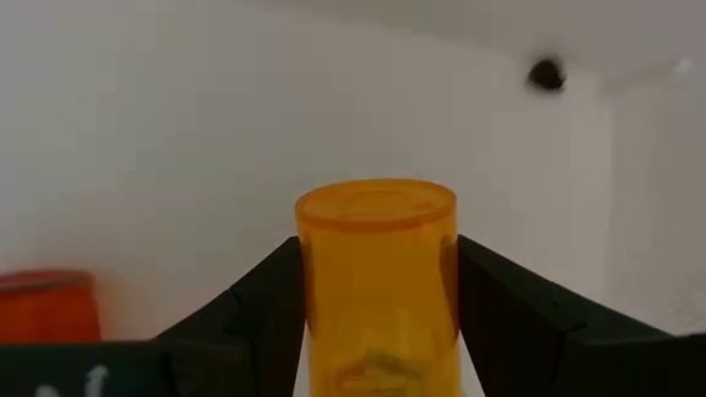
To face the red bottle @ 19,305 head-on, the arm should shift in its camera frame down.
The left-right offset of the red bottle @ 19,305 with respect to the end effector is 102 millimeters to the left.
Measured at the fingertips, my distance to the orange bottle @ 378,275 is 25 millimeters.
